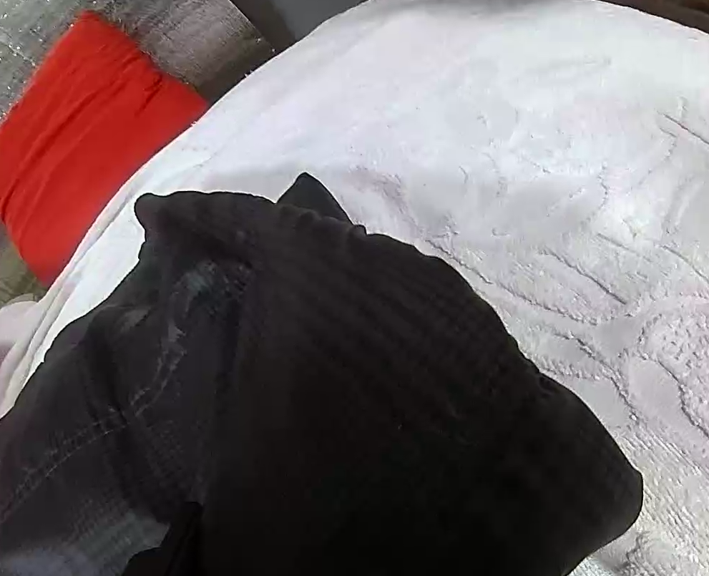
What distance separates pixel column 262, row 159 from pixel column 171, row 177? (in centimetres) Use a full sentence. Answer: The actual distance between pixel column 262, row 159 and pixel column 171, row 177 is close to 16.3 cm.
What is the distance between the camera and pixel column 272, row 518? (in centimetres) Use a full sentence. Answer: Pixel column 272, row 518 is at a depth of 8.6 cm.
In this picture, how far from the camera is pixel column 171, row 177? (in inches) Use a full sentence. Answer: In this image, the depth of pixel column 171, row 177 is roughly 16.8 in.
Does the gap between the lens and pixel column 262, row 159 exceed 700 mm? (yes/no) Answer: No
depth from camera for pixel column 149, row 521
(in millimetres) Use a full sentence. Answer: From the viewpoint of this photo, pixel column 149, row 521 is 110 mm away.
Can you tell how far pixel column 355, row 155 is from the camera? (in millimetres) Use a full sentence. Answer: Measured from the camera, pixel column 355, row 155 is 257 mm away.
